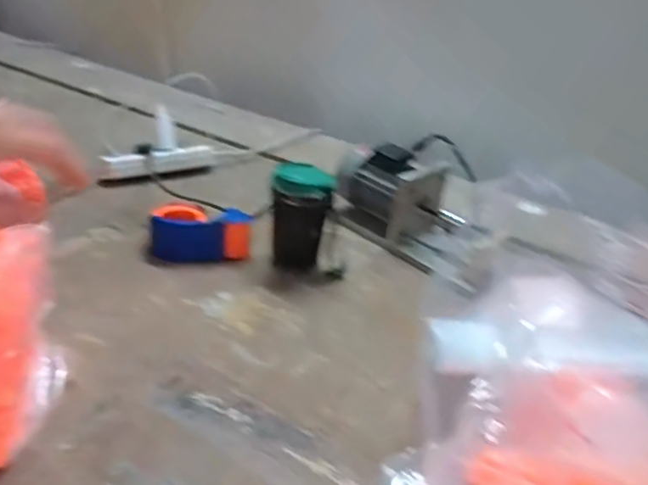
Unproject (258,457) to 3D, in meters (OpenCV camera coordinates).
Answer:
(-0.060, 0.197, 0.528)

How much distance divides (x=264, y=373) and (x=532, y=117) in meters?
0.80

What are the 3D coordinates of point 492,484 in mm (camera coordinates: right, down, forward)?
(144, 209, 499)

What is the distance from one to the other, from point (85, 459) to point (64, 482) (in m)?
0.03

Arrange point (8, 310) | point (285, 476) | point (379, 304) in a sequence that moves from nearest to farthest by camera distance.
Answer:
point (8, 310)
point (285, 476)
point (379, 304)

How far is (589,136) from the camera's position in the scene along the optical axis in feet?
3.80

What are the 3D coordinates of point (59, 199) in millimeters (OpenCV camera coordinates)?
(-414, -67, 894)

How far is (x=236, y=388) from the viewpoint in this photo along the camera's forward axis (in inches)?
23.81

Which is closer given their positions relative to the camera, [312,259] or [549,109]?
[312,259]

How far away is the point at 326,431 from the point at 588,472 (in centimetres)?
23.4

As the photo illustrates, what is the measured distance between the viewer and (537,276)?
27.78 inches

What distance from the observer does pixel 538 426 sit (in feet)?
1.65

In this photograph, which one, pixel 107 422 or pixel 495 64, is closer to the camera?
pixel 107 422

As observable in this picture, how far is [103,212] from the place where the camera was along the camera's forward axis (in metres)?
0.94

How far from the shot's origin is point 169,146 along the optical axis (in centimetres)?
100.1

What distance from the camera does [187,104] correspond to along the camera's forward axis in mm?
1215

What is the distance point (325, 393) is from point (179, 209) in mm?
357

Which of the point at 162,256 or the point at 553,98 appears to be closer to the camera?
the point at 162,256

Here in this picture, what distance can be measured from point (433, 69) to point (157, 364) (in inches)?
29.67

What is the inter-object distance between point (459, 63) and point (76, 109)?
78.9cm

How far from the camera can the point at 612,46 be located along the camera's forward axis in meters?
1.10

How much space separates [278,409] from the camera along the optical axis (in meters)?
0.59

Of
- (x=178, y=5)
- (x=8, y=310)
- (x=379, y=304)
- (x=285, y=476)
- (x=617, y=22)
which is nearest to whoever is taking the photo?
(x=8, y=310)
